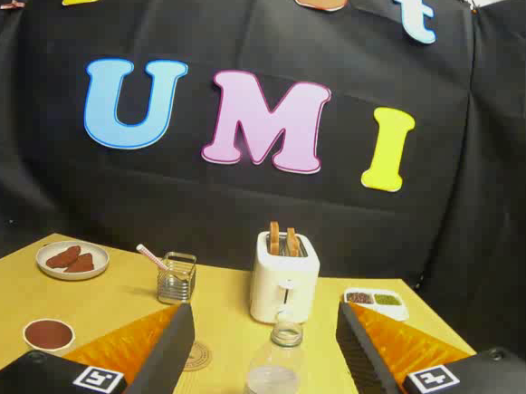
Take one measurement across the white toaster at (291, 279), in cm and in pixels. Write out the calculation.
Actual size: about 11.8 cm
Edges: (251, 274), (315, 282)
Size in the image = sqrt((315 - 251)^2 + (282 - 274)^2) = 64 px
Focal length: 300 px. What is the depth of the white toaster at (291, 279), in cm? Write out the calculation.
Distance from the camera = focal length * actual size / size in the image = 300 * 11.8 / 64 = 55.3 cm
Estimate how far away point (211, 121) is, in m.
0.765
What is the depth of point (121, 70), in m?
0.717
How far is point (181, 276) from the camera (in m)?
0.544
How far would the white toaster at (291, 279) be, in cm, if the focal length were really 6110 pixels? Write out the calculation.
Distance from the camera = focal length * actual size / size in the image = 6110 * 11.8 / 64 = 1126.5 cm
